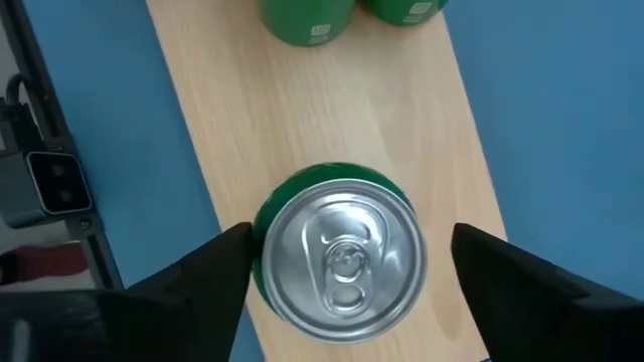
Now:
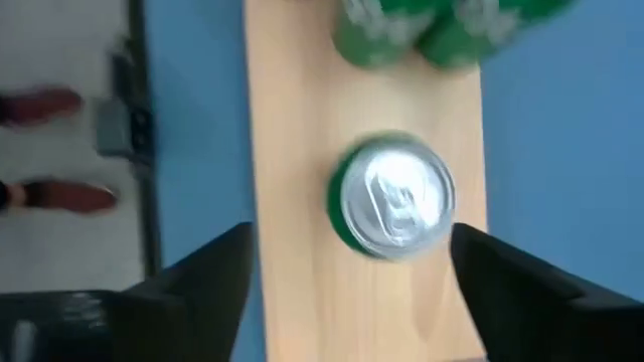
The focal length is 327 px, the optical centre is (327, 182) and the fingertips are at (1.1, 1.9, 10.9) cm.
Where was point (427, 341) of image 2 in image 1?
[456, 341]
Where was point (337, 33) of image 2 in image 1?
[266, 13]
